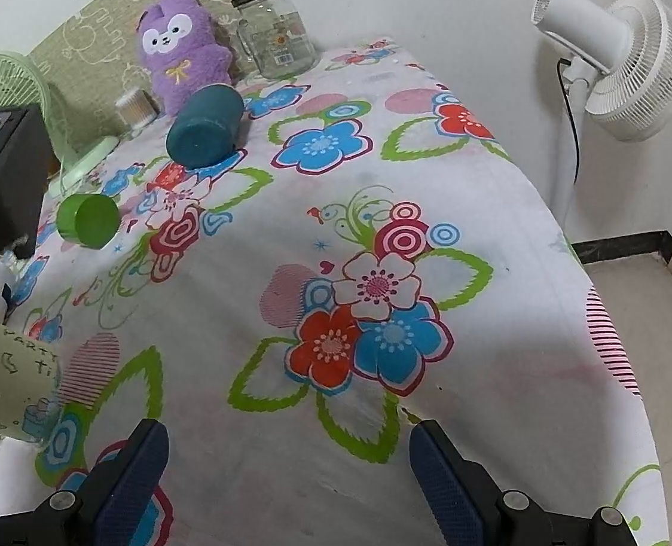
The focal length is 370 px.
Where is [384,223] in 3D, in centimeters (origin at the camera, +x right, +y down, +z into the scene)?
(2.7, -2.7, 19.8)

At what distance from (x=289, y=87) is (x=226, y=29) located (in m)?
0.242

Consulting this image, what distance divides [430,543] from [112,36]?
2.589 feet

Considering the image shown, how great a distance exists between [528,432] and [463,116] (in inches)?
9.49

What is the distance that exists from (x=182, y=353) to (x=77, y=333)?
0.116 m

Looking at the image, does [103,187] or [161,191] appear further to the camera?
[103,187]

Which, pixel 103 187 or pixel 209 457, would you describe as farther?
pixel 103 187

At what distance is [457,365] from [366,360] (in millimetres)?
37

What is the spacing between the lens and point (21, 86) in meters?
0.353

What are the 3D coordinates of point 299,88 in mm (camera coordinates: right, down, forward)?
(-37, -229, 413)

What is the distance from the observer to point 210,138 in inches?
11.91

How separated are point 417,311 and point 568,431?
8.0 cm

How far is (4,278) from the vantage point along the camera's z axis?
285 mm

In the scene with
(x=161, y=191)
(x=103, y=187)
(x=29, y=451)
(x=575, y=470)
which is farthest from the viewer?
(x=103, y=187)

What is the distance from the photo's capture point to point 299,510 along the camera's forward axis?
0.109 m

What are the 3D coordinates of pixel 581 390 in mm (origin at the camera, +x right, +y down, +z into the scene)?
(94, 39, 111)

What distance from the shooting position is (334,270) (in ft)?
0.606

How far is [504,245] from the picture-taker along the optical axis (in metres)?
0.166

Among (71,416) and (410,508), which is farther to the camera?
(71,416)

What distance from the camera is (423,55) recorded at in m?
0.575

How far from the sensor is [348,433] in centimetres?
12.5

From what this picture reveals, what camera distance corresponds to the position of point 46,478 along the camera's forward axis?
137 millimetres

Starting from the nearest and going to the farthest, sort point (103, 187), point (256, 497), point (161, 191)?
point (256, 497), point (161, 191), point (103, 187)
